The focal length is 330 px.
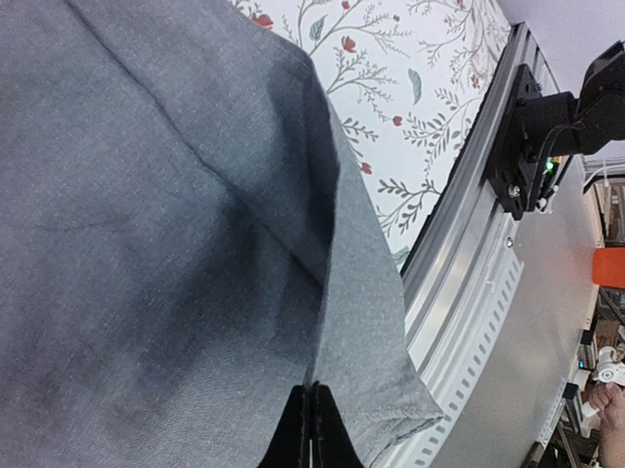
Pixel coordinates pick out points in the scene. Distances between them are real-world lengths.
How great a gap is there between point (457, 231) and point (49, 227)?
0.243 metres

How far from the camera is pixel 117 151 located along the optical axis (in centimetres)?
11.7

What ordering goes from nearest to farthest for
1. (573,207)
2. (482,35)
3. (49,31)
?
1. (49,31)
2. (482,35)
3. (573,207)

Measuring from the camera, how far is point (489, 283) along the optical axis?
25.1 centimetres

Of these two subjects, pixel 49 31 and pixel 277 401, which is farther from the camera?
pixel 277 401

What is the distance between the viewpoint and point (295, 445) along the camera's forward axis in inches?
2.45

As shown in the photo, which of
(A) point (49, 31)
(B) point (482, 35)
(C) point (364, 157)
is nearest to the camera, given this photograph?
(A) point (49, 31)

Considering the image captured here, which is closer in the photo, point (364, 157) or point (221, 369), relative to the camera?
point (221, 369)

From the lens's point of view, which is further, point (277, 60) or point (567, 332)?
point (567, 332)

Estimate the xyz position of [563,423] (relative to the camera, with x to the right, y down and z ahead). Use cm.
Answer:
(56.7, 43.3, 50.3)

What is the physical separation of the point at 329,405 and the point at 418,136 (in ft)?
0.594

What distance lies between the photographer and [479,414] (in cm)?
25.5

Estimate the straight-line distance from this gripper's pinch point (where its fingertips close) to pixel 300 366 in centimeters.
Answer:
6.9

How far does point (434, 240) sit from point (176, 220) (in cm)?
16.4

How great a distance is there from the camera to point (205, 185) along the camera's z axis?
0.445 ft

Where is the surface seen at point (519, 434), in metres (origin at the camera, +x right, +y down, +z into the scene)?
(0.278, 0.272, 0.324)

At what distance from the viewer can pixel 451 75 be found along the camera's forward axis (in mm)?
233

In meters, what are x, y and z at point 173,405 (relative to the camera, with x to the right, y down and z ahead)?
(-0.060, 0.078, 0.125)

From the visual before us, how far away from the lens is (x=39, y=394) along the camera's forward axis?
94 mm

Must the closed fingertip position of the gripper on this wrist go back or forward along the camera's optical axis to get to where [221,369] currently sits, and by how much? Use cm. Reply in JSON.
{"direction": "forward", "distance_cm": 4.4}

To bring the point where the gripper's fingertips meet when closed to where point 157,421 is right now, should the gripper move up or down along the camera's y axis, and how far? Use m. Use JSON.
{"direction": "down", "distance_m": 0.034}

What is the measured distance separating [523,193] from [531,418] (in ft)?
1.072

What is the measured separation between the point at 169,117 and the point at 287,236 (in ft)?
0.249

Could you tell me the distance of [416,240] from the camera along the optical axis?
8.21 inches

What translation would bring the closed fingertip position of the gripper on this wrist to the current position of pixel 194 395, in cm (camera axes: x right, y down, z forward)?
(-5.2, 2.2, 3.7)

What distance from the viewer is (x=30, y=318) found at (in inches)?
3.79

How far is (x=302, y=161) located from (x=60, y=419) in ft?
0.535
